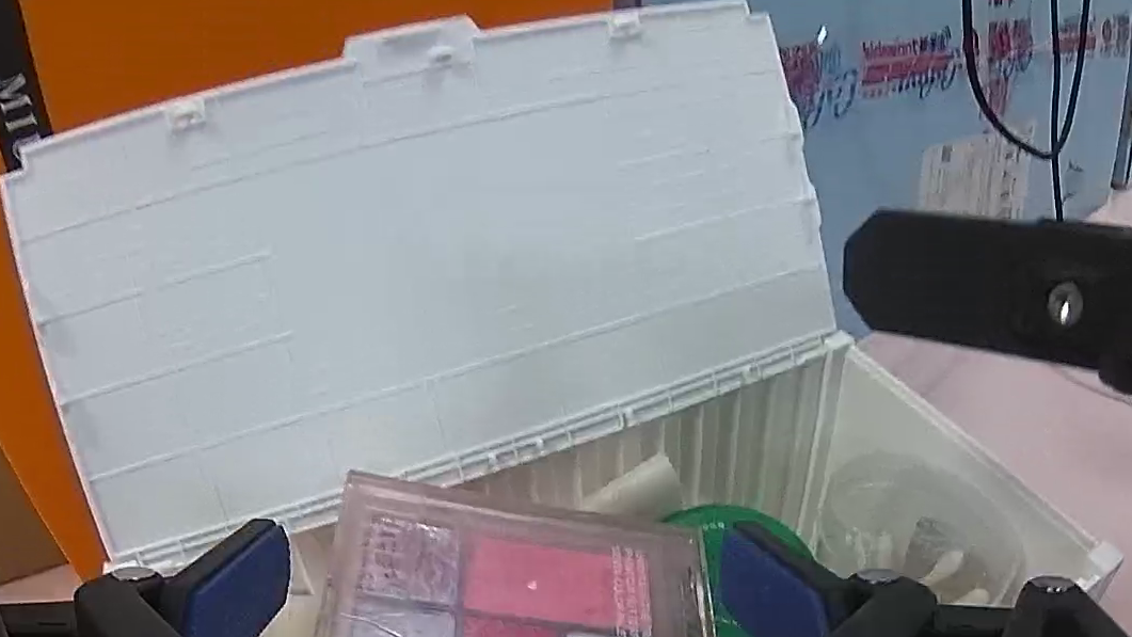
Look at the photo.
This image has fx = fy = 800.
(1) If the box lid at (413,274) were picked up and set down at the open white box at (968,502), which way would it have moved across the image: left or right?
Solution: right
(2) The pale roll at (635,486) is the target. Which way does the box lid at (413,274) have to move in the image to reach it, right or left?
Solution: right
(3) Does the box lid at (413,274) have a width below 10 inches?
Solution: Yes.
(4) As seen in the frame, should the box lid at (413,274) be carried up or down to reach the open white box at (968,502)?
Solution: down
